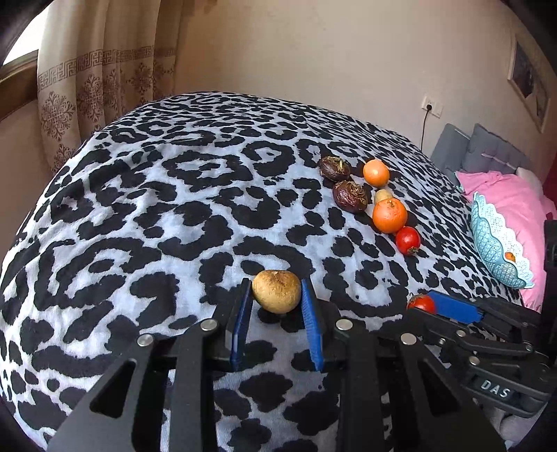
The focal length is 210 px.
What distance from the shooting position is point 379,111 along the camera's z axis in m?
1.00

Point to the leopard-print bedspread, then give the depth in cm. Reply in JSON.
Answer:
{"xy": [157, 216], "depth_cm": 16.2}

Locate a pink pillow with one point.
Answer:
(512, 202)

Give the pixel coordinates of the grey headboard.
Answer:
[487, 150]

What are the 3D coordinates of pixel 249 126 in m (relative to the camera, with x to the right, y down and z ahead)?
(-0.042, -0.162, 0.308)

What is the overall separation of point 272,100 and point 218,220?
1.351ft

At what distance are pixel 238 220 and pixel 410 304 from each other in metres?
0.16

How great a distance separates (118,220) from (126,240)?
0.03 metres

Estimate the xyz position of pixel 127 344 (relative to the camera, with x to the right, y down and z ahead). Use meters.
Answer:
(-0.085, 0.066, 0.088)

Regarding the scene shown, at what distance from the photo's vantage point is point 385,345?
0.229ft

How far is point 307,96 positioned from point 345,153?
903 millimetres

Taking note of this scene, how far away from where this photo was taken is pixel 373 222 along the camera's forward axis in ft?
0.72

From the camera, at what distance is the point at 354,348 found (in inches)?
2.56

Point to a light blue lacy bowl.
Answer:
(496, 245)

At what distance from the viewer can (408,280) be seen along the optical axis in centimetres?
17.2

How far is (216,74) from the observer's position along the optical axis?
35.30 inches

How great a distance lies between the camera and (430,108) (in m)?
0.93

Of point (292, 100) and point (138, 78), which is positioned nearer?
point (138, 78)

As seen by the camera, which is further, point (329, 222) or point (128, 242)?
point (329, 222)

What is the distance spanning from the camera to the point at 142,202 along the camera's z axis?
166 millimetres

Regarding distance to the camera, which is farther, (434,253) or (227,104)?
(227,104)

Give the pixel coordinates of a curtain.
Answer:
(104, 70)

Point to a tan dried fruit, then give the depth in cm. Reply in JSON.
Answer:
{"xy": [277, 291], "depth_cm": 10.8}
